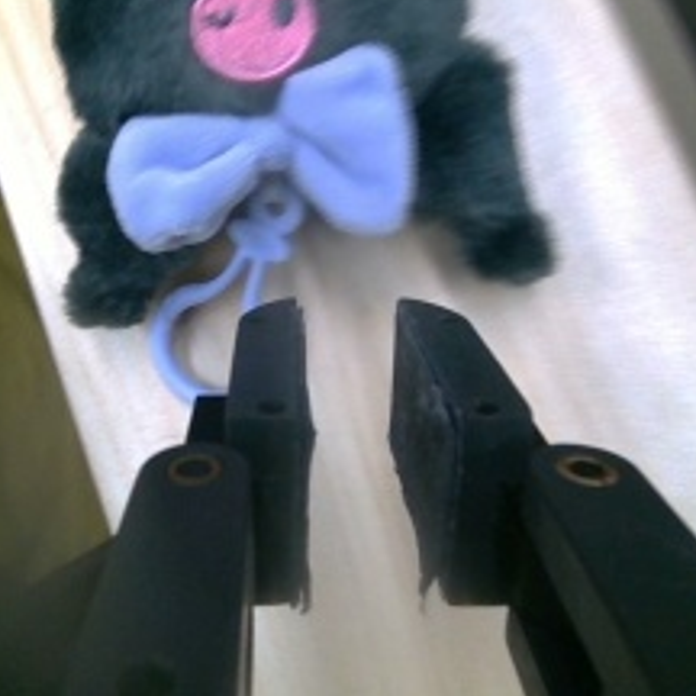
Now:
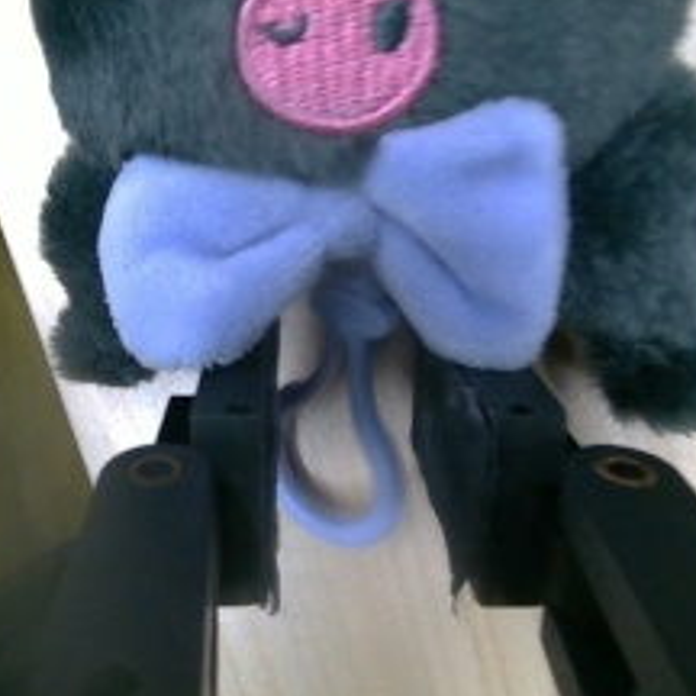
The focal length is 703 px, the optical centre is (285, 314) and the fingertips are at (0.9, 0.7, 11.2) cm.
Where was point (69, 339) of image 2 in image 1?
[76, 290]
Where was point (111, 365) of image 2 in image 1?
[112, 302]
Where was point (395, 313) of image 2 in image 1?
[304, 206]
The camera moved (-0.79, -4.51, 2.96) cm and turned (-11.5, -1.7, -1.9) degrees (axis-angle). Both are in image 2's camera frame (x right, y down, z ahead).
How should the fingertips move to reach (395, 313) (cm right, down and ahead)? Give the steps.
Match in image 1: (304, 206)
Lens distortion: small
With the camera's turn undone = (304, 206) rotated by (11.5, 1.7, 1.9) degrees = (333, 56)
Shift in y = 56 - 313 = -257 px
Pixels from centre = 56 - 314 = -258 px
Depth = (focal length * move down - pixels from centre * move ahead) / shift = (703 * (-4.51) - (-258) * 2.96) / (-257) = (-3170.53 - (-763.68)) / (-257) = -2406.85 / (-257) = 9.4 cm
Right of the camera = (x - centre x) * depth / focal length = (395 - 285) * 9.4 / 703 = 1.5 cm
Down from the camera = (y - centre y) * depth / focal length = (313 - 314) * 9.4 / 703 = 0.0 cm
From the fingertips = (right, down, depth) - fingertips = (1.5, 0.0, 9.4) - (0.9, 0.7, 11.2) = (0.6, -0.7, -1.8) cm
Between the fingers? maybe
